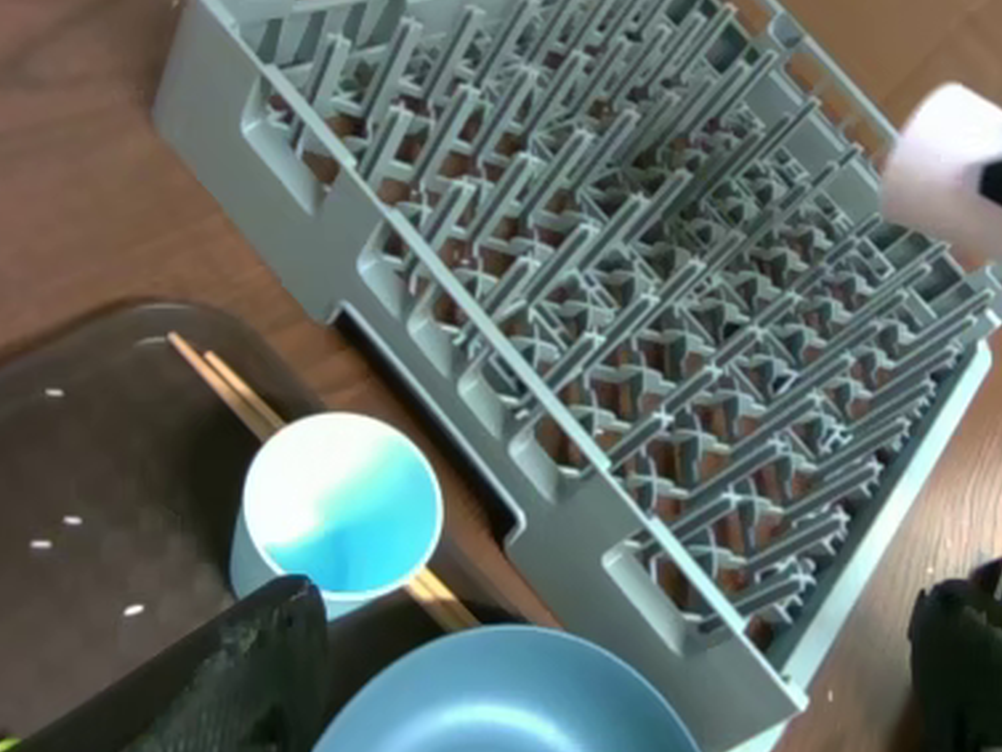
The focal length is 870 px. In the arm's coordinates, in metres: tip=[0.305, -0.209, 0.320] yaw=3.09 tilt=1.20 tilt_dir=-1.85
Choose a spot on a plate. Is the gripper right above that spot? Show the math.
Plate: at (511, 708)
Spot straight below the gripper: below the image
Offset right in the image ≈ 0.123 m
Offset up in the image ≈ 0.079 m
Image right, in the arm's axes = (cos(yaw), sin(yaw)) = (cos(3.09), sin(3.09)) = (-0.999, 0.052)
Image up, in the arm's axes = (-sin(yaw), cos(yaw)) = (-0.052, -0.999)
Move = offset right × image right + offset up × image up = 0.123 × (-0.999, 0.052) + 0.079 × (-0.052, -0.999) = (-0.127, -0.073) m
Target = tip + move = (0.305, -0.209) + (-0.127, -0.073) = (0.178, -0.282) m
Length of the move = √((-0.127)² + (-0.073)²) = 0.146 m
Lined up (within 0.02 m)? 0.146 ≥ 0.02, so no
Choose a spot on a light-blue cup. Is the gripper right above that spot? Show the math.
Light-blue cup: at (341, 514)
Spot straight below the gripper: below the image
Offset right in the image ≈ 0.024 m
Offset up in the image ≈ 0.144 m
Image right, in the arm's axes = (cos(yaw), sin(yaw)) = (cos(3.09), sin(3.09)) = (-0.999, 0.052)
Image up, in the arm's axes = (-sin(yaw), cos(yaw)) = (-0.052, -0.999)
Move = offset right × image right + offset up × image up = 0.024 × (-0.999, 0.052) + 0.144 × (-0.052, -0.999) = (-0.031, -0.143) m
Target = tip + move = (0.305, -0.209) + (-0.031, -0.143) = (0.274, -0.352) m
Length of the move = √((-0.031)² + (-0.143)²) = 0.146 m
Lined up (within 0.02 m)? 0.146 ≥ 0.02, so no
